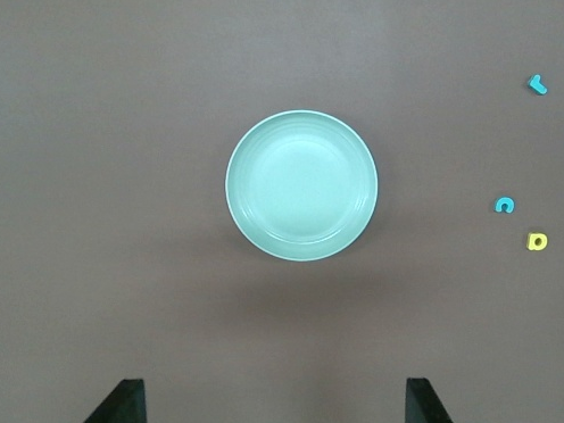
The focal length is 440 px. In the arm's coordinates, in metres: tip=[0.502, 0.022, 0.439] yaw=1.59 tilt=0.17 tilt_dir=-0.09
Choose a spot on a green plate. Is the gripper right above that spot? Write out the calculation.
Green plate: at (303, 175)
Going straight down, the gripper lands at: (302, 185)
Gap right in the picture ≈ 0.001 m
Gap up in the picture ≈ 0.012 m
Picture right, in the arm's axes = (cos(yaw), sin(yaw)) = (cos(1.59), sin(1.59)) = (-0.019, 1.000)
Picture up, in the arm's axes = (-sin(yaw), cos(yaw)) = (-1.000, -0.019)
Move = gap right * picture right + gap up * picture up = 0.001 * (-0.019, 1.000) + 0.012 * (-1.000, -0.019) = (-0.012, 0.001) m
Goal = tip + move = (0.502, 0.022) + (-0.012, 0.001) = (0.490, 0.023) m
Distance to move = sqrt((-0.012)^2 + 0.001^2) = 0.012 m
Lined up (within 0.02 m)? 0.012 < 0.02, so yes
